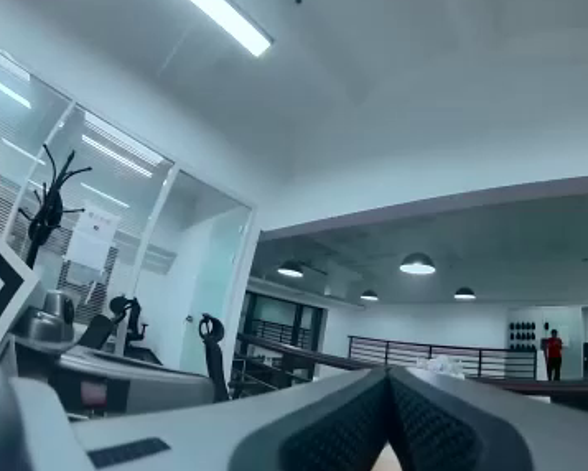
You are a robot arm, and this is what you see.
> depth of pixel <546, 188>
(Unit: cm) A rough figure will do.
94
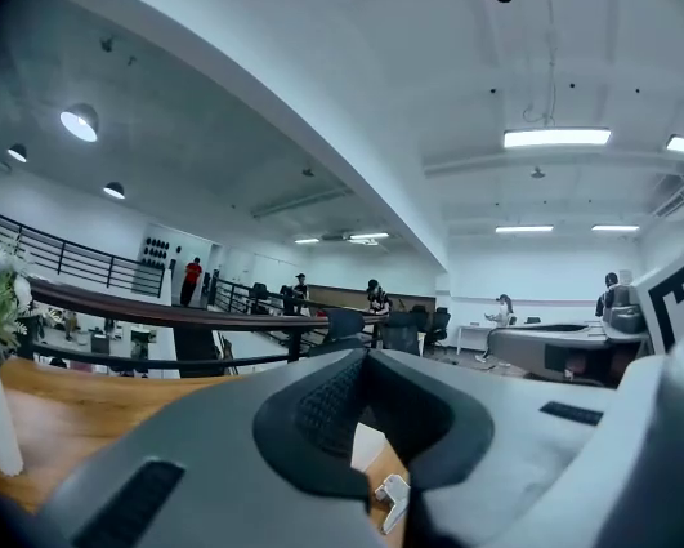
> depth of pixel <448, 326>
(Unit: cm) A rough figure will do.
452
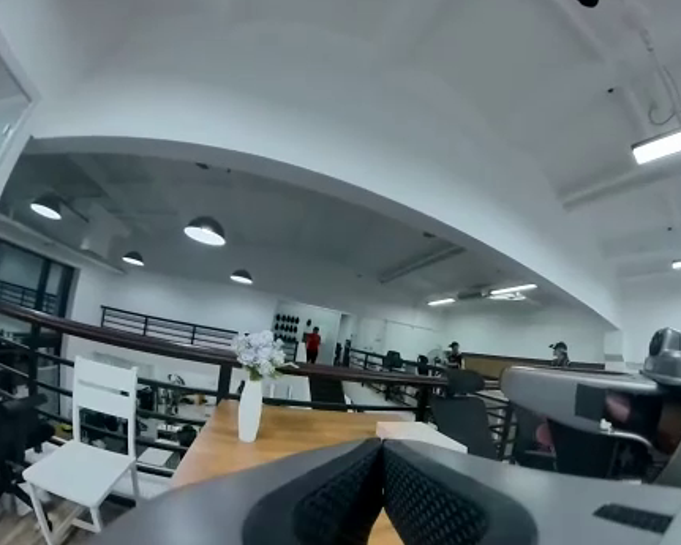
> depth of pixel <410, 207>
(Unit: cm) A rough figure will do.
163
